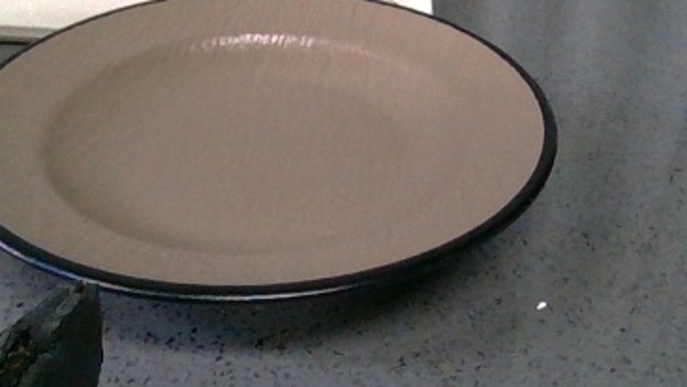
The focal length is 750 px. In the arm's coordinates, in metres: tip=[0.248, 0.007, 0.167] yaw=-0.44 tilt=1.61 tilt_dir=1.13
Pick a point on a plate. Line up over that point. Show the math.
Plate: pixel (239, 145)
Spot straight below the gripper: below the picture
Offset right in the picture ≈ -0.046 m
Offset up in the picture ≈ 0.194 m
Picture right, in the arm's axes = (cos(yaw), sin(yaw)) = (cos(-0.44), sin(-0.44)) = (0.905, -0.426)
Picture up, in the arm's axes = (-sin(yaw), cos(yaw)) = (0.426, 0.905)
Move = offset right × picture right + offset up × picture up = -0.046 × (0.905, -0.426) + 0.194 × (0.426, 0.905) = (0.041, 0.195) m
New position = tip + move = (0.248, 0.007) + (0.041, 0.195) = (0.289, 0.202) m
Length of the move = √(0.041² + 0.195²) = 0.199 m
Lined up before moving (within 0.02 m)? 0.199 ≥ 0.02, so no
